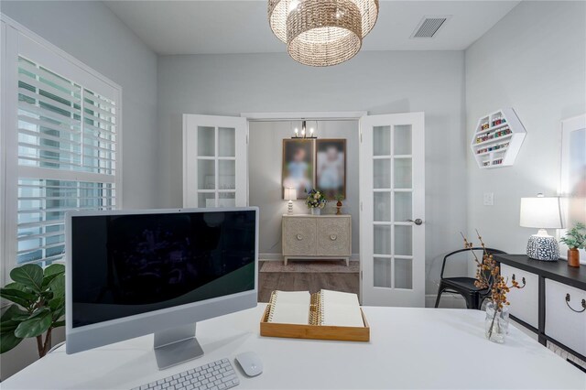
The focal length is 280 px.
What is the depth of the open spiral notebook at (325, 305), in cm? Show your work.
Opposite edges: (269, 305), (361, 309)
Actual size ≈ 37.0 cm
Size in pixels = √((361 − 269)² + (309 − 305)²) = 92 px
Distance = focal length × actual size ÷ size in pixels = 280 × 37.0 ÷ 92 = 112.6 cm
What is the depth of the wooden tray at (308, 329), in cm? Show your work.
Opposite edges: (259, 322), (369, 327)
Actual size ≈ 40.0 cm
Size in pixels = √((369 − 259)² + (327 − 322)²) = 110 px
Distance = focal length × actual size ÷ size in pixels = 280 × 40.0 ÷ 110 = 101.8 cm
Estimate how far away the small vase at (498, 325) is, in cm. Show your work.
Opposite edges: (495, 303), (493, 342)
Actual size ≈ 14.1 cm
Size in pixels = √((495 − 493)² + (342 − 303)²) = 39 px
Distance = focal length × actual size ÷ size in pixels = 280 × 14.1 ÷ 39 = 101.2 cm
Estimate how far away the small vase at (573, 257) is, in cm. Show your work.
Opposite edges: (573, 247), (574, 267)
Actual size ≈ 11.8 cm
Size in pixels = √((574 − 573)² + (267 − 247)²) = 20 px
Distance = focal length × actual size ÷ size in pixels = 280 × 11.8 ÷ 20 = 165.2 cm
